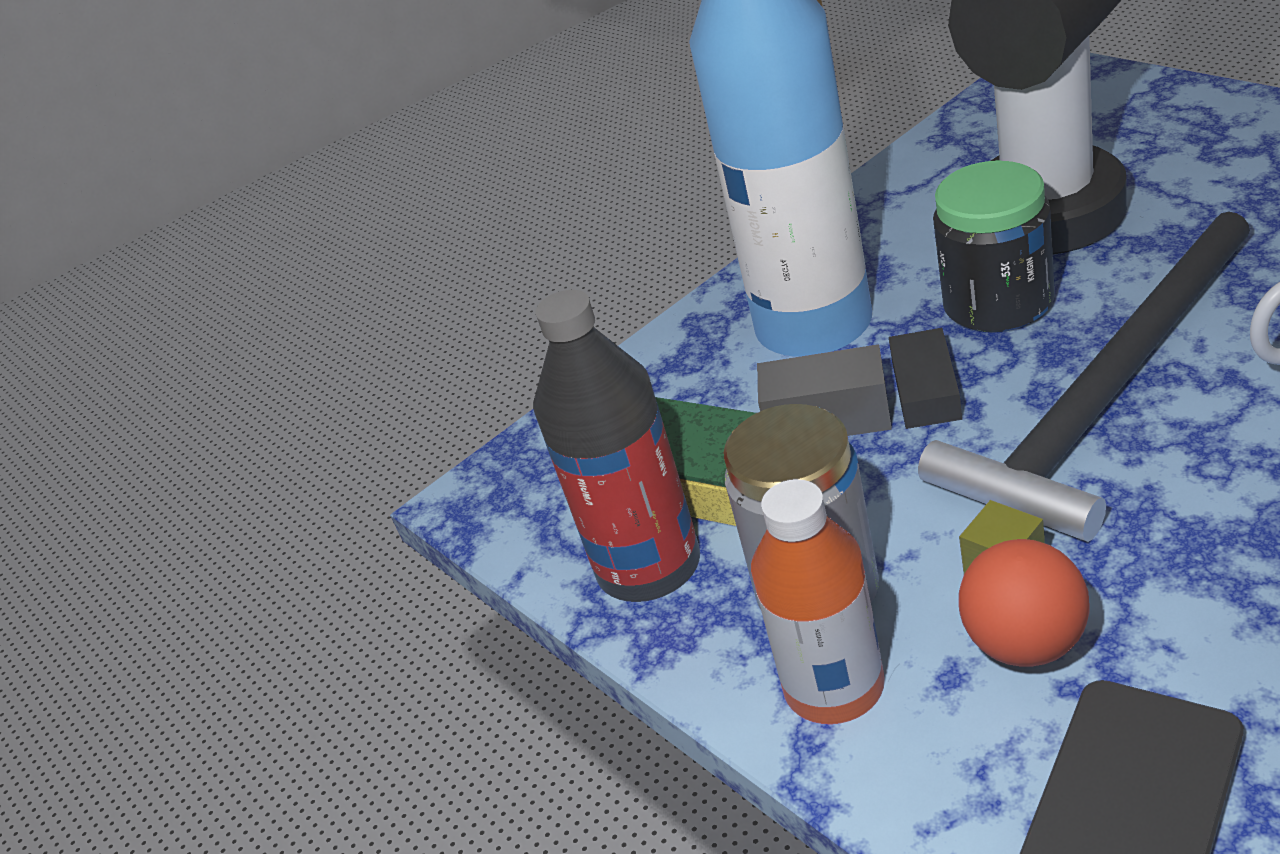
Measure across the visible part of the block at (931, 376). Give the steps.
True size ≈ 3.7 cm
Opposite edges: (897, 383), (953, 372)
Size in the image = √((953 − 897)² + (383 − 372)²) = 57 px
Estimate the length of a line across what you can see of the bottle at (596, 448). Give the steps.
True size ≈ 6.6 cm
Opposite edges: (553, 463), (663, 426)
Size in the image = √((663 − 553)² + (463 − 426)²) = 116 px
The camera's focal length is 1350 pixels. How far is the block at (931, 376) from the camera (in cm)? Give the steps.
Distance from the camera = focal length × true size / size in the image = 1350 × 3.7 / 57 = 87.6 cm
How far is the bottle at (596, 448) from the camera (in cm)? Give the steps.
Distance from the camera = focal length × true size / size in the image = 1350 × 6.6 / 116 = 76.8 cm
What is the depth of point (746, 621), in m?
0.793
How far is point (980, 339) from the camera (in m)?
0.940
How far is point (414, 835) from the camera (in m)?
1.618
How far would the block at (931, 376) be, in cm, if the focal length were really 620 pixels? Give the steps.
Distance from the camera = focal length × true size / size in the image = 620 × 3.7 / 57 = 40.2 cm
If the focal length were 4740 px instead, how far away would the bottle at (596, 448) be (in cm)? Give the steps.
Distance from the camera = focal length × true size / size in the image = 4740 × 6.6 / 116 = 269.7 cm
